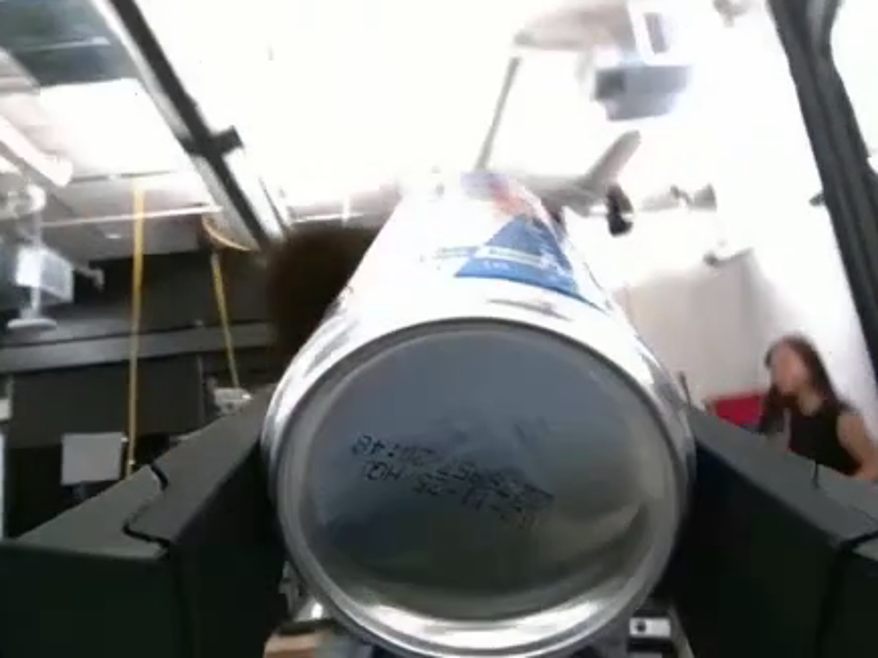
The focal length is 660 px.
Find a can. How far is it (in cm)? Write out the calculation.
Pixel: (479, 439)
Endpoints: (319, 329), (665, 563)
Apparent size = √((665 − 319)² + (563 − 329)²) = 418 px
Real size ≈ 5.2 cm
Distance = focal length × real size ÷ apparent size = 660 × 5.2 ÷ 418 = 8.2 cm
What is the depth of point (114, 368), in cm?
391.1
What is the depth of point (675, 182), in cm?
399.8
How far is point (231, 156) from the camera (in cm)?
224.3
